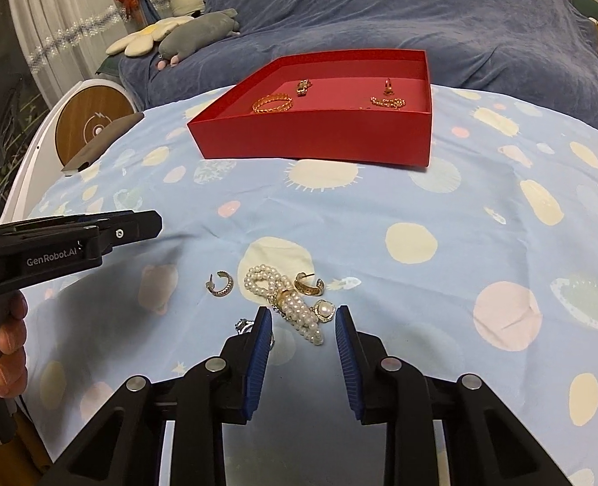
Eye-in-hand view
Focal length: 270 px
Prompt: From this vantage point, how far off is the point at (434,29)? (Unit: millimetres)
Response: 581 millimetres from the camera.

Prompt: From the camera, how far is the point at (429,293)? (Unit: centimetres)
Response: Approximately 14.0 centimetres.

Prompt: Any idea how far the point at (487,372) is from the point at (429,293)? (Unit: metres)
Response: Around 0.058 metres, point to point.

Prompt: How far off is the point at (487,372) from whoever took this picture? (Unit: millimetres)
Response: It's 103 millimetres away.

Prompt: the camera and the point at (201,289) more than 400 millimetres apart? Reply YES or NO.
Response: NO

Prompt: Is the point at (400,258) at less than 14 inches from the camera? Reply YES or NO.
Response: YES

